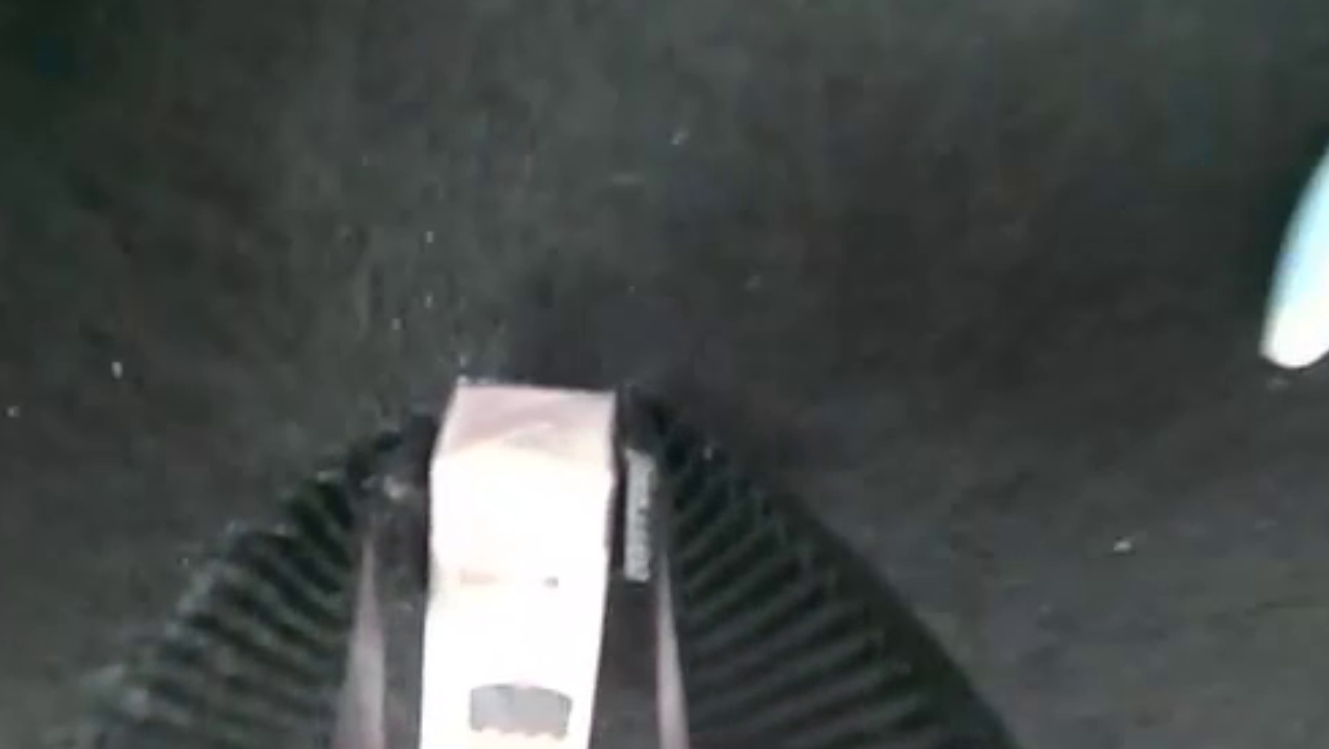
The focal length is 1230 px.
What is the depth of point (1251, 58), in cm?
11.7
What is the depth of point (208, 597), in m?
0.100
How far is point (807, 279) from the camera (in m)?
0.131
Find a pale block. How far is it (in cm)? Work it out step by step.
Location: (516, 679)
Endpoints: (423, 665), (597, 674)
Size in the image = √((597 − 423)² + (674 − 665)²) = 174 px
Real size ≈ 1.8 cm
Distance from the camera = focal length × real size / size in the image = 1230 × 1.8 / 174 = 12.7 cm
